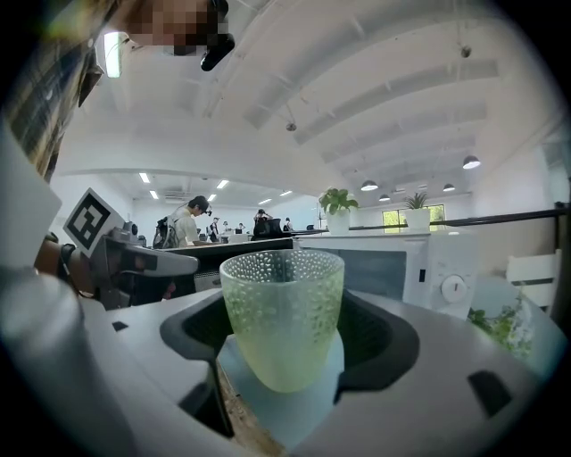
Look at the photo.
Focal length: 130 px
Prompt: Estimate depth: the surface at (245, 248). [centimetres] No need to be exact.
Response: approximately 33cm

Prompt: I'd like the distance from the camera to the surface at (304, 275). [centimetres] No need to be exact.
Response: approximately 10cm

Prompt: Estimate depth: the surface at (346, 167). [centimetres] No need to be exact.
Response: approximately 443cm

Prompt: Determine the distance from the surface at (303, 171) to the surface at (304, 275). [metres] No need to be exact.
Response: approximately 4.49m

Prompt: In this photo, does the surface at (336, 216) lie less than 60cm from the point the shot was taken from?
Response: yes

